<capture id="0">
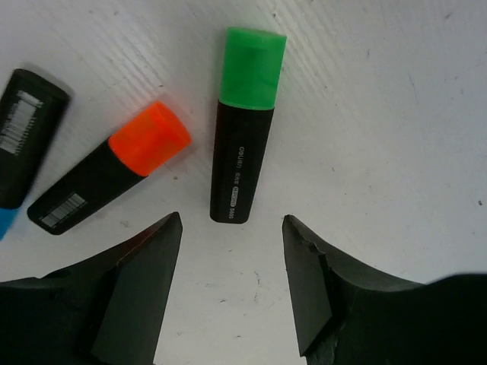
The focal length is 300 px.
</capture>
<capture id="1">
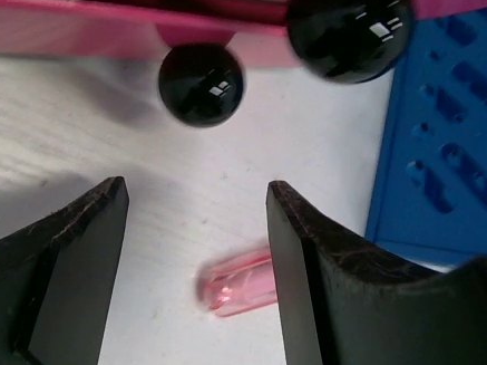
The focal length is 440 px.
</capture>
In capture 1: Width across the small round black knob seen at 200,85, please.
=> 28 mm.
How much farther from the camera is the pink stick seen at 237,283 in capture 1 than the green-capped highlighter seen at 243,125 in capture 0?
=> 49 mm.
